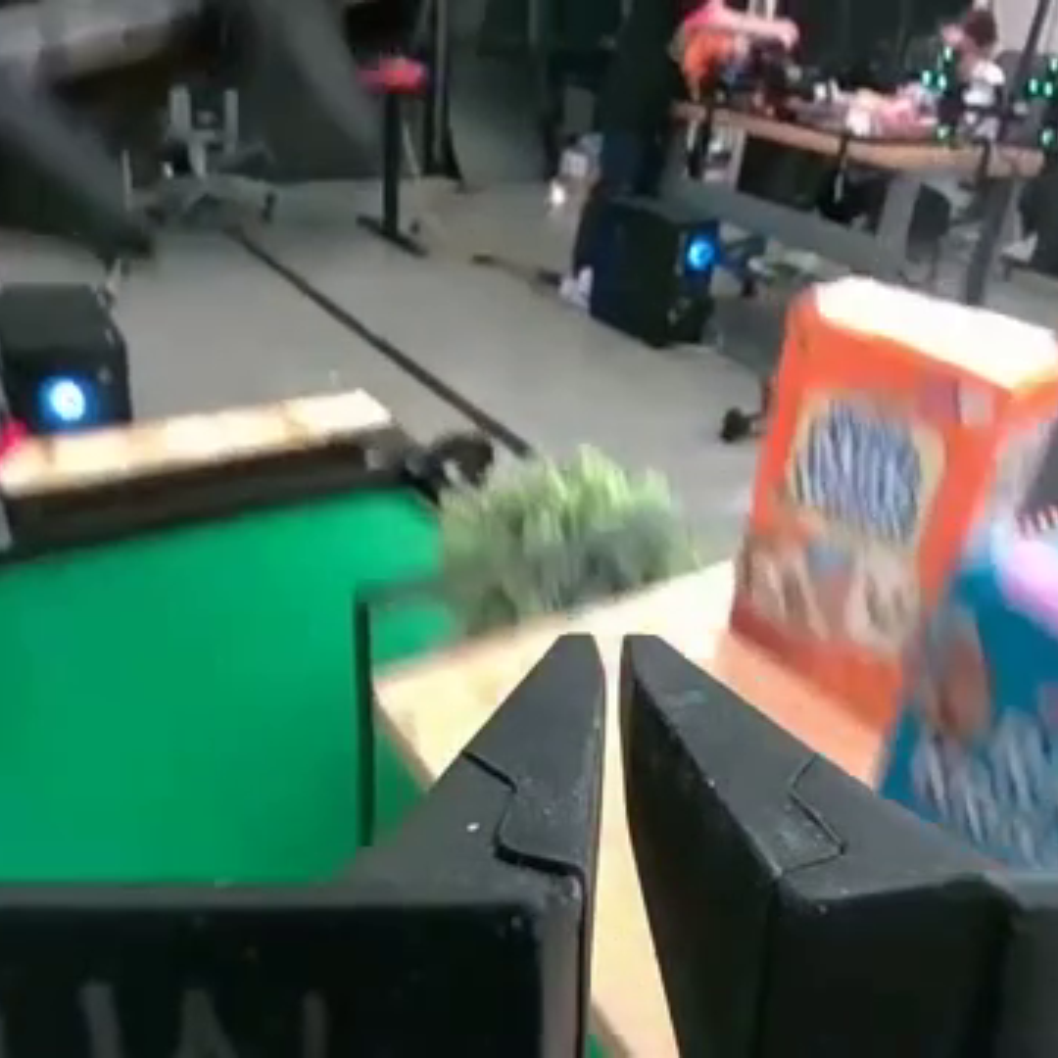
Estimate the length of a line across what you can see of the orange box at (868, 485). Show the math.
True span ≈ 12.7 cm
Edge pixels: (787, 662), (952, 304)
Span in pixels = sqrt((952 - 787)^2 + (662 - 304)^2) = 394 px
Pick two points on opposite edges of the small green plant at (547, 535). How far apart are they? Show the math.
True span ≈ 11.5 cm
Edge pixels: (444, 565), (673, 499)
Span in pixels = sqrt((673 - 444)^2 + (565 - 499)^2) = 238 px
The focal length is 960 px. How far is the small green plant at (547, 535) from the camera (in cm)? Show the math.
Distance from the camera = focal length * true span / span in pixels = 960 * 11.5 / 238 = 46.4 cm
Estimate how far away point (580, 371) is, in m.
3.452
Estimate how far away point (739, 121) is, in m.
3.336
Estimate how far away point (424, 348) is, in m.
3.521
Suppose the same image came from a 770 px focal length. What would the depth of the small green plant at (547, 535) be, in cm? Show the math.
Distance from the camera = focal length * true span / span in pixels = 770 * 11.5 / 238 = 37.2 cm
